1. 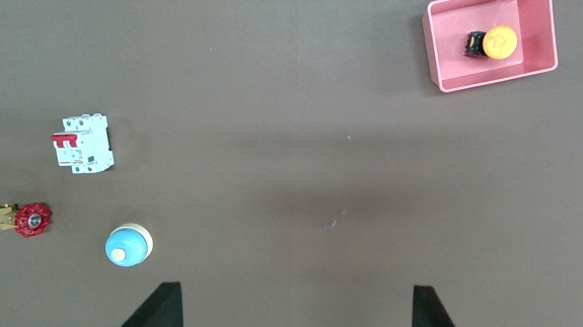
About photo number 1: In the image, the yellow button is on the right.
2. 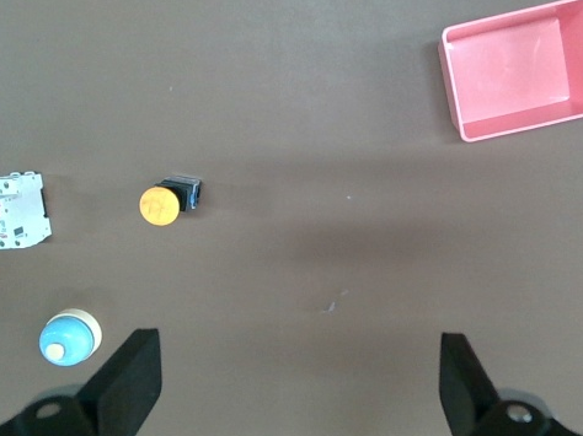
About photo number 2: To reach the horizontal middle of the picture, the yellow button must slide right.
